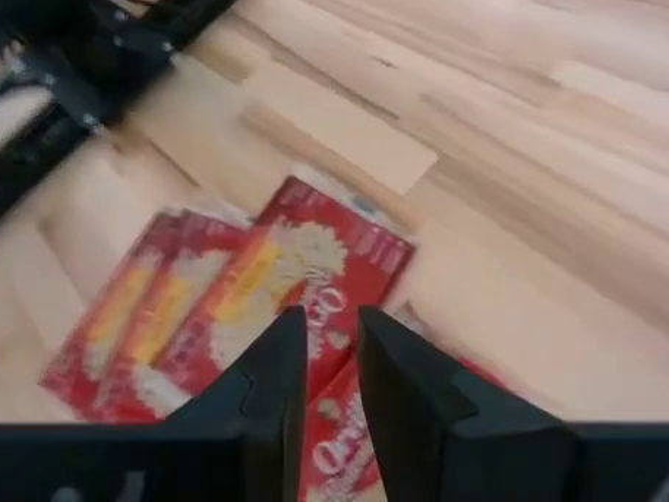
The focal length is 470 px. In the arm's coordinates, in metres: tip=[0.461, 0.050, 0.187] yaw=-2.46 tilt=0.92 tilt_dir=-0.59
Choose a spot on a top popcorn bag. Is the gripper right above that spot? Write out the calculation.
Top popcorn bag: pixel (321, 258)
Where the gripper would land: (435, 428)
Error right in the image ≈ -0.057 m
Error up in the image ≈ 0.106 m
Image right, in the arm's axes = (cos(yaw), sin(yaw)) = (cos(-2.46), sin(-2.46)) = (-0.777, -0.630)
Image up, in the arm's axes = (-sin(yaw), cos(yaw)) = (0.630, -0.777)
Move = error right × image right + error up × image up = -0.057 × (-0.777, -0.630) + 0.106 × (0.630, -0.777) = (0.111, -0.046) m
Target = tip + move = (0.461, 0.050) + (0.111, -0.046) = (0.572, 0.004) m
Distance to move = √(0.111² + (-0.046)²) = 0.120 m
Lined up (within 0.02 m)? 0.120 ≥ 0.02, so no
